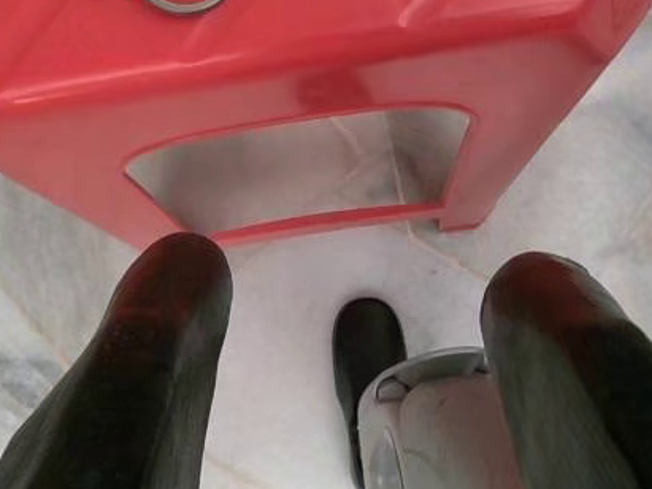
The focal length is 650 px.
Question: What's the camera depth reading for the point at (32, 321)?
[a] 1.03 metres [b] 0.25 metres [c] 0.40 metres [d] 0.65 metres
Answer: d

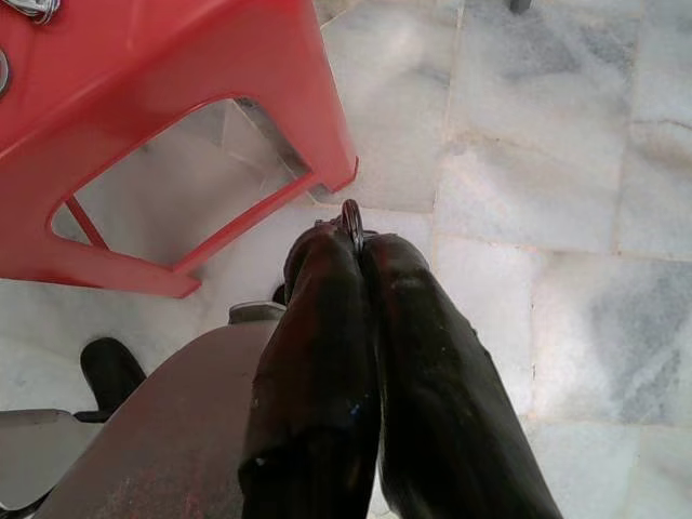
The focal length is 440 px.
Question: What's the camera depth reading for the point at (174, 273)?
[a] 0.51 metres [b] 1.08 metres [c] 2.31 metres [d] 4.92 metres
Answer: a

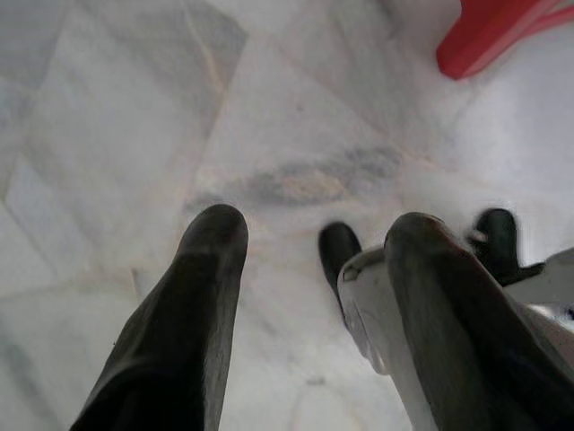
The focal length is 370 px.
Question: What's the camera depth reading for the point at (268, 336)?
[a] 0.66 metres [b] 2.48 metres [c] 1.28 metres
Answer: a

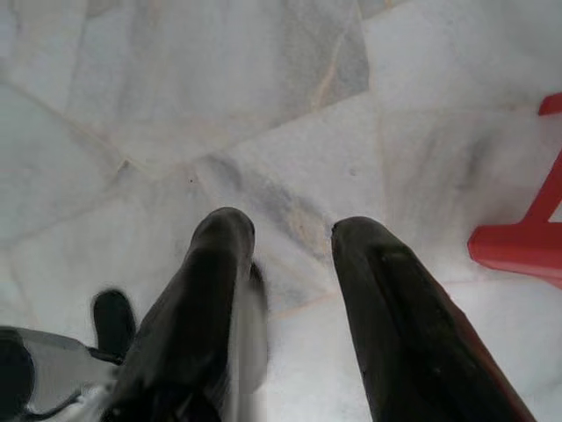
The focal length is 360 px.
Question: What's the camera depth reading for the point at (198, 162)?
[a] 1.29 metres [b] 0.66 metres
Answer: b

